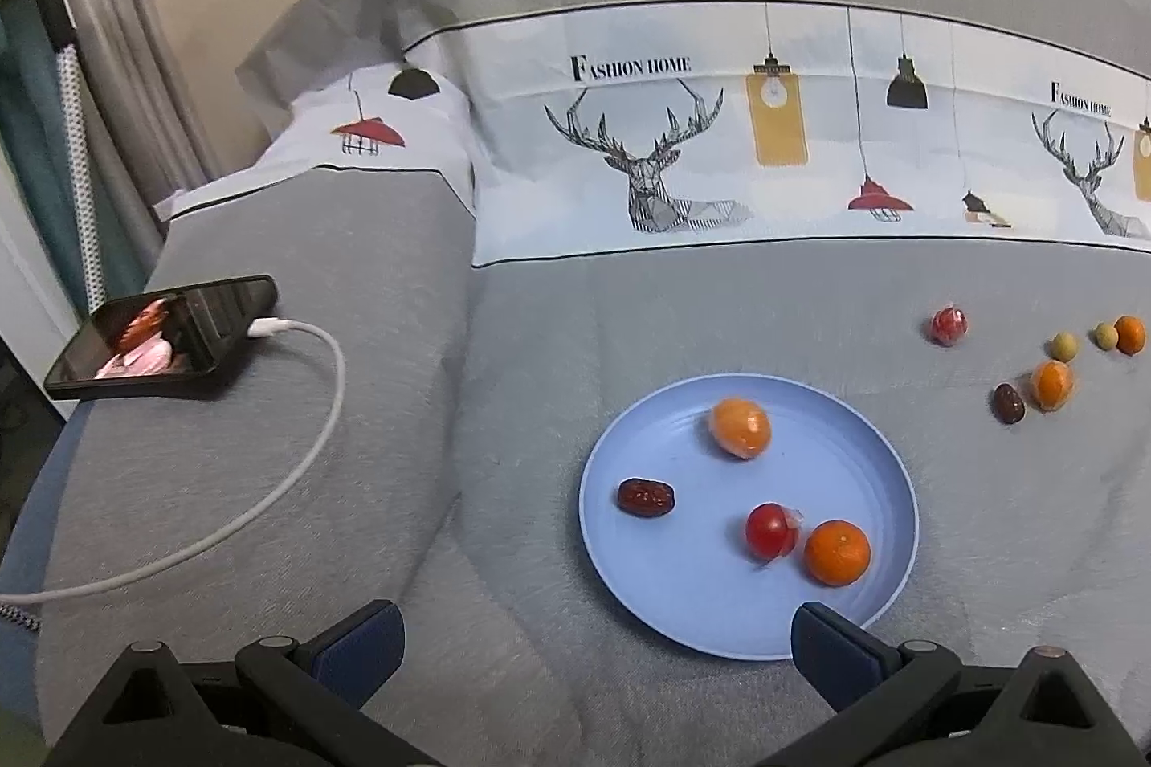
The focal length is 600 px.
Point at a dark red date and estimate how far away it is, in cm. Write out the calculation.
Position in the image: (645, 498)
Edge pixels: (615, 494), (675, 502)
Span in the image = √((675 − 615)² + (502 − 494)²) = 61 px
Actual span ≈ 3.4 cm
Depth = focal length × actual span / span in the image = 600 × 3.4 / 61 = 33.4 cm
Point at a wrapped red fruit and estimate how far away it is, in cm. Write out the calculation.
Position in the image: (769, 530)
Edge pixels: (772, 503), (772, 560)
Span in the image = 560 − 503 = 57 px
Actual span ≈ 3.1 cm
Depth = focal length × actual span / span in the image = 600 × 3.1 / 57 = 32.6 cm
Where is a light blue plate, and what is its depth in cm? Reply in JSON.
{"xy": [683, 569], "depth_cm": 32.3}
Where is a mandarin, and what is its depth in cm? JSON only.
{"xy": [838, 552], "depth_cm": 29.7}
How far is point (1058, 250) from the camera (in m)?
0.492
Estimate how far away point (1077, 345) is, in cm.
38.7
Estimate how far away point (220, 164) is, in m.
0.739
